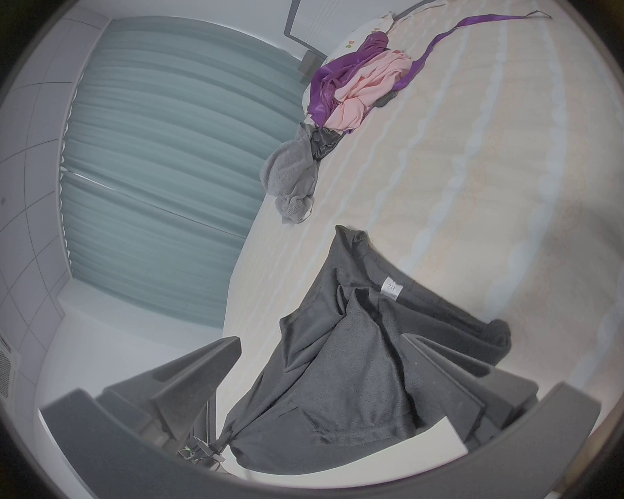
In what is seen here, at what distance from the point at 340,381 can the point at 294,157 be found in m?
0.46

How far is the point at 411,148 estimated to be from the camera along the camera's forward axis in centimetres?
17.5

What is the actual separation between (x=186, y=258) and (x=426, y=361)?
213.7 cm

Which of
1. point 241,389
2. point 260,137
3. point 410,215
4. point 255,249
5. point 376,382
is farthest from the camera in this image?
point 260,137

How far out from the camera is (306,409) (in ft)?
0.54

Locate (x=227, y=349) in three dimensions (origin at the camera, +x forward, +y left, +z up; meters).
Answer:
(0.076, 0.043, -0.050)

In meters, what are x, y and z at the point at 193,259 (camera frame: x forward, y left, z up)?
(1.691, 1.291, -0.110)

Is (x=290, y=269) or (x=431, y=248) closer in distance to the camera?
(x=431, y=248)

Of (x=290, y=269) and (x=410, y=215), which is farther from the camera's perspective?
(x=290, y=269)

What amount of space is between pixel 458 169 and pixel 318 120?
1.169ft

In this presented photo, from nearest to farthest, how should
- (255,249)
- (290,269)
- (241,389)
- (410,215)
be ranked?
(410,215) → (290,269) → (241,389) → (255,249)

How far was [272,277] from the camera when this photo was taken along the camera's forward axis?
0.45 metres

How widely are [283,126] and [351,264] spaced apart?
1.55 meters

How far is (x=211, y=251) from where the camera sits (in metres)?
1.70

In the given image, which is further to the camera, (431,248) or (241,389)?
(241,389)

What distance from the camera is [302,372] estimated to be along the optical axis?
7.80 inches

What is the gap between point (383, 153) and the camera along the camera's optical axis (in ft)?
0.72

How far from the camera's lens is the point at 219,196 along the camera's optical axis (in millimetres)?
1452

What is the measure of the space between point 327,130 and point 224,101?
1323 mm

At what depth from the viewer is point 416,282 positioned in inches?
5.14

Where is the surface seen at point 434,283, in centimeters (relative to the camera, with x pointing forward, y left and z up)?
(11.6, -9.5, -2.6)

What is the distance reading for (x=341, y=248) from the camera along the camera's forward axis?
201 millimetres

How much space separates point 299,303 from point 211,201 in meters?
1.57
